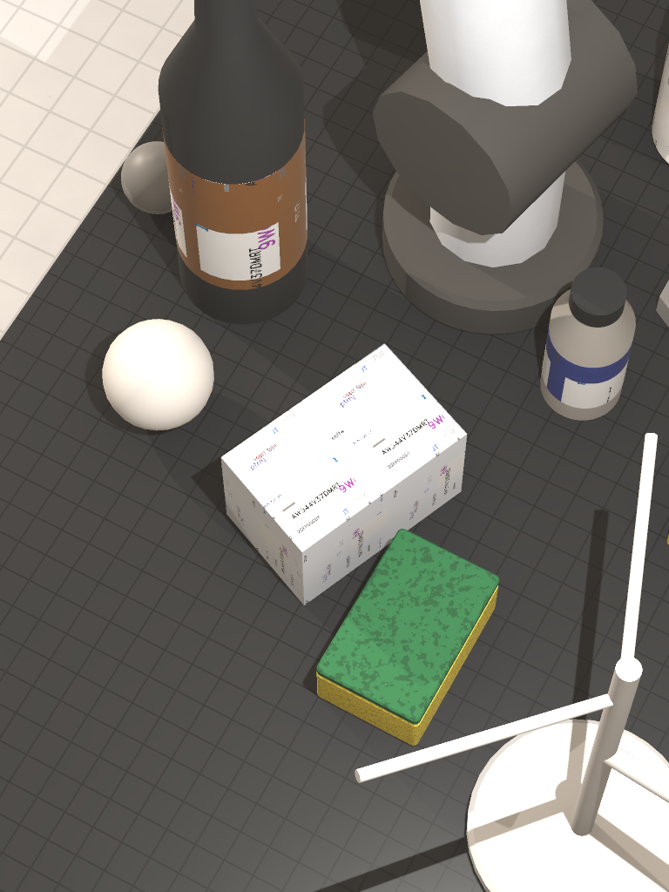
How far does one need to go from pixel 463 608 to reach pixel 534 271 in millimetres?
216

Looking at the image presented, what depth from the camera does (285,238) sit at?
1.31m

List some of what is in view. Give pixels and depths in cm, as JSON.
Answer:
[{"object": "bottle", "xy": [588, 346], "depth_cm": 127.5}]

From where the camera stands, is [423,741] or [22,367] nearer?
[423,741]

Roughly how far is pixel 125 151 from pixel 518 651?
1129 millimetres

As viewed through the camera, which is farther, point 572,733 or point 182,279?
point 182,279

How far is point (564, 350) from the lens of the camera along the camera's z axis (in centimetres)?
128.5

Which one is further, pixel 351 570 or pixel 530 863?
pixel 351 570

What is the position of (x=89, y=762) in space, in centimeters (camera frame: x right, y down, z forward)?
(-13.1, 16.9, 125.4)

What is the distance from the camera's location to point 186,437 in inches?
52.79

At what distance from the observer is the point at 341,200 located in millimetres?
1412

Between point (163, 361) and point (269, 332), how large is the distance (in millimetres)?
99

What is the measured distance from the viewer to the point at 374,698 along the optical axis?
122.8 centimetres

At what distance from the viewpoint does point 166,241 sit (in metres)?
1.40

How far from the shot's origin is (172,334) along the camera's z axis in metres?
1.30

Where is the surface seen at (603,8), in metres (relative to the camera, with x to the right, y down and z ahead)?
(0.169, -0.275, 1.475)

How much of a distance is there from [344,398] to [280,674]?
15.4cm

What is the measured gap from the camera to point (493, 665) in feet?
4.19
